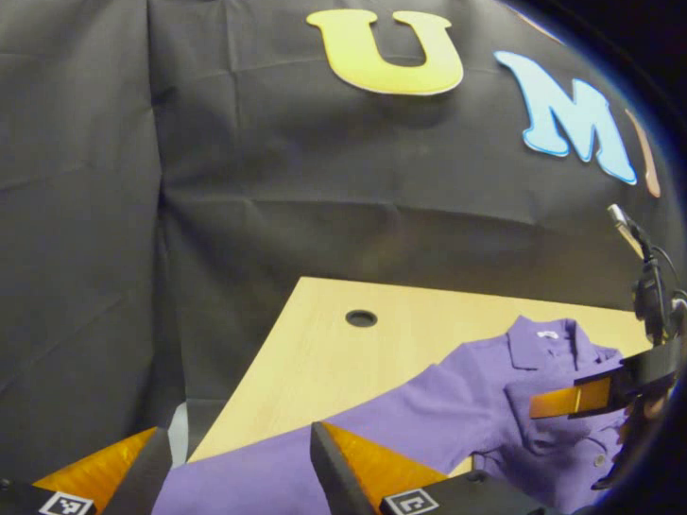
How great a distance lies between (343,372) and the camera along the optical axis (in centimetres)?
35.3

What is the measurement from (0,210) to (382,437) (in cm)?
72.7

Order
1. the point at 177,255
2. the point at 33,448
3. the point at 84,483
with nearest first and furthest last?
1. the point at 84,483
2. the point at 33,448
3. the point at 177,255

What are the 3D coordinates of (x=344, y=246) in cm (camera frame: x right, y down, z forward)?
(0.3, -2.9, 68.4)

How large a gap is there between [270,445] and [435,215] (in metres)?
0.57

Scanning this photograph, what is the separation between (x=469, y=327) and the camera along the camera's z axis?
510mm

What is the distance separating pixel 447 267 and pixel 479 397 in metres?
0.38

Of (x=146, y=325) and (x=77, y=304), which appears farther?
(x=146, y=325)

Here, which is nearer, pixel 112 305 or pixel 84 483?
pixel 84 483

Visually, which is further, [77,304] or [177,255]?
[177,255]

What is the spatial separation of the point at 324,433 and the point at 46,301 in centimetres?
61.9

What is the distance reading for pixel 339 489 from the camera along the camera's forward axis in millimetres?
84

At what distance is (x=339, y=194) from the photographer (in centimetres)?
65.9

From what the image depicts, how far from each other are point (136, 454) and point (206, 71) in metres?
0.93

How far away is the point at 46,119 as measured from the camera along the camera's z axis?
13.33 inches

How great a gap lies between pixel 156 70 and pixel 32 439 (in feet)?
3.85

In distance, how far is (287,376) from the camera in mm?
328

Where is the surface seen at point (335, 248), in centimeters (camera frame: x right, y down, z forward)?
(-1.7, -2.2, 68.9)

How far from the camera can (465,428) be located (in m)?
0.27

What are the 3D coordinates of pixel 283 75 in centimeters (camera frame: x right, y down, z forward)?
(-10.0, -53.0, 62.2)

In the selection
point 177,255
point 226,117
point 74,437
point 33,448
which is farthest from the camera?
point 177,255

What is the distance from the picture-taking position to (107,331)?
1.764 feet

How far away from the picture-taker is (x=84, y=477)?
49 mm
